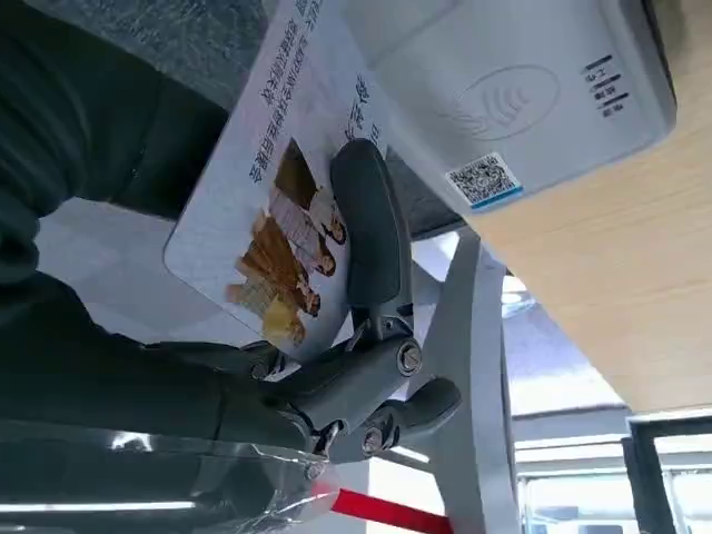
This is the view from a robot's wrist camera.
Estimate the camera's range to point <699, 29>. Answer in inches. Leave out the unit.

6.0

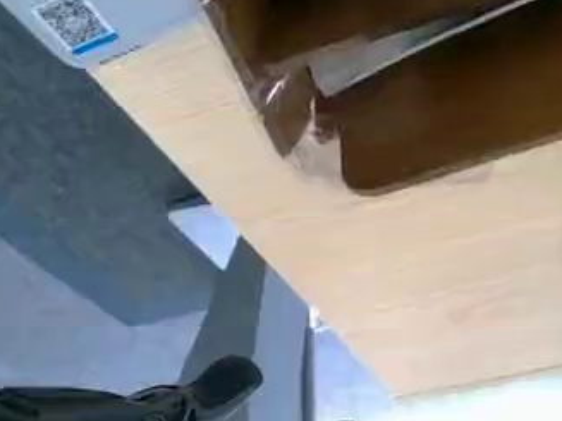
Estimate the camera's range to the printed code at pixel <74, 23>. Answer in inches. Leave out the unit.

11.5

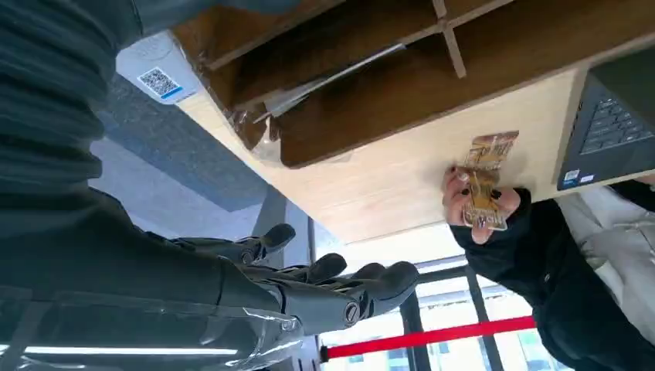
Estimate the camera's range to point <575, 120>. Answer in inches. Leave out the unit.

14.3

